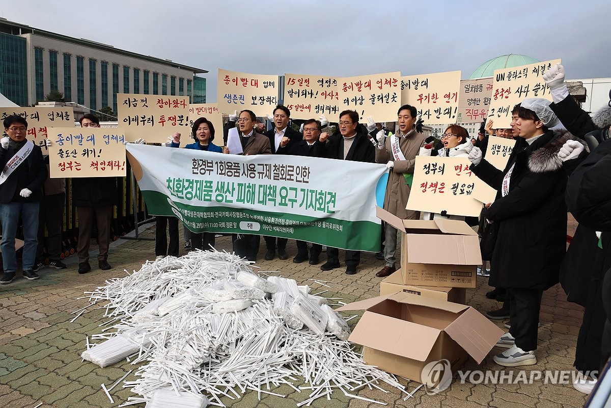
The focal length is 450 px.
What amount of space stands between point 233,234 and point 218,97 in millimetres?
2417

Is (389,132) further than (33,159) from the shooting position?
Yes

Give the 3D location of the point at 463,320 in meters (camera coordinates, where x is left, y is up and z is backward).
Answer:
(-1.17, -0.86, -3.29)

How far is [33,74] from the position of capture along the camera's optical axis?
75.1m

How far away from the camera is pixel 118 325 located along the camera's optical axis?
4.15 meters

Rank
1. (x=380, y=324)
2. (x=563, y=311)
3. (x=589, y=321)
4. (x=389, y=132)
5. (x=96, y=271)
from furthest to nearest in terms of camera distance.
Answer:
(x=389, y=132)
(x=96, y=271)
(x=563, y=311)
(x=380, y=324)
(x=589, y=321)

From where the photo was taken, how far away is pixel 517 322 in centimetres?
364

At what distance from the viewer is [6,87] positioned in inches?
2854

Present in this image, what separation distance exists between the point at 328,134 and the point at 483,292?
336 centimetres

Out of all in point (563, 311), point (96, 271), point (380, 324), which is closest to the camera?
point (380, 324)

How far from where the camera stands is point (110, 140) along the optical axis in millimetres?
6277

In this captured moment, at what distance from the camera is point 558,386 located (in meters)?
3.37

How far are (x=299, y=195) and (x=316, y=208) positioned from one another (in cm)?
31

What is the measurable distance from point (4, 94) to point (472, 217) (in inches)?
3331

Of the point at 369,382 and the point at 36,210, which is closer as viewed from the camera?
the point at 369,382

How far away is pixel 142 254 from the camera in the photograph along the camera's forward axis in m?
7.12

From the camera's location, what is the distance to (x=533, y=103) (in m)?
3.54

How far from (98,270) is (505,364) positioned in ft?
17.3

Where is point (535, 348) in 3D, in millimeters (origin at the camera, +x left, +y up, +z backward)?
(-1876, -1174, -3635)

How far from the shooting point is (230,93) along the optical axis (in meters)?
7.58

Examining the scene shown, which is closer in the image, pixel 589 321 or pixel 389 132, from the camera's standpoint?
pixel 589 321

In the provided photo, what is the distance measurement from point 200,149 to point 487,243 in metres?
4.13

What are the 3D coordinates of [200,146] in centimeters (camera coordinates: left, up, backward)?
(152, 83, -646)
